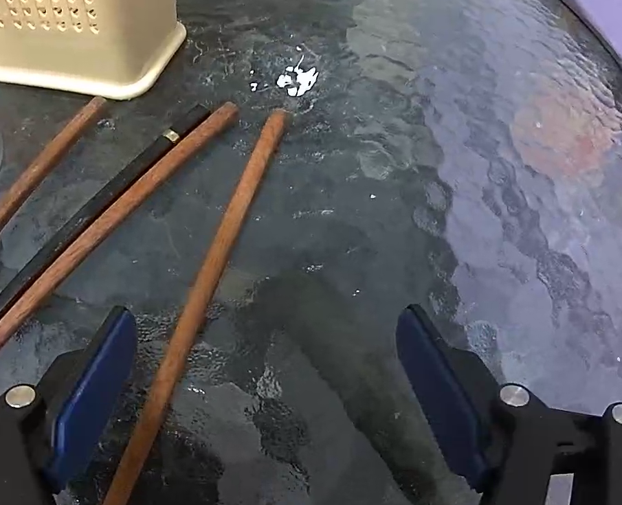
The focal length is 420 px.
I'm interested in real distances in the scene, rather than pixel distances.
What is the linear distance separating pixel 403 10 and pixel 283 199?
0.562 feet

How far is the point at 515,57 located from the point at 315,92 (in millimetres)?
148

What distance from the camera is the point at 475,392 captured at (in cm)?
7.8

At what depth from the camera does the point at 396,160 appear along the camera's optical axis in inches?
6.80

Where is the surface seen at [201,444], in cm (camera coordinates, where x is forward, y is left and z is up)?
(11.4, 3.1, -5.8)

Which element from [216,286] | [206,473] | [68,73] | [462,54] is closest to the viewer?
[206,473]

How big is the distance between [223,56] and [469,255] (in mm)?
148

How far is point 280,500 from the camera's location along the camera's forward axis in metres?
0.110

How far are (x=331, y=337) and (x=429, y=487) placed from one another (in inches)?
2.39

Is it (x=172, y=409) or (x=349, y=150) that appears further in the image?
(x=349, y=150)

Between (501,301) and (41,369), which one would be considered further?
(501,301)

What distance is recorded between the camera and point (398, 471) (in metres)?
0.118

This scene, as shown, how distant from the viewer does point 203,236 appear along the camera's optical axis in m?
0.145

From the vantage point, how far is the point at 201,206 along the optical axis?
150 millimetres

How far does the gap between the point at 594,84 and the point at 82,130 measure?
32.0 centimetres

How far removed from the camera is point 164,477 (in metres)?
0.107

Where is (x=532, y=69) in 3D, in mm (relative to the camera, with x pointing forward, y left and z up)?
(226, -146, 110)

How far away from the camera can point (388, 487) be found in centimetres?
11.5

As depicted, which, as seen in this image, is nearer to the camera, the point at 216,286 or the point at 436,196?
the point at 216,286

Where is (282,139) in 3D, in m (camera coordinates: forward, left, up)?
(0.170, 0.011, 0.047)

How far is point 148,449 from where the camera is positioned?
0.357ft

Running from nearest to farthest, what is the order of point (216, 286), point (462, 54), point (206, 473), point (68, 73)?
point (206, 473) → point (216, 286) → point (68, 73) → point (462, 54)

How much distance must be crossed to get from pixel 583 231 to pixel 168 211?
0.184 m
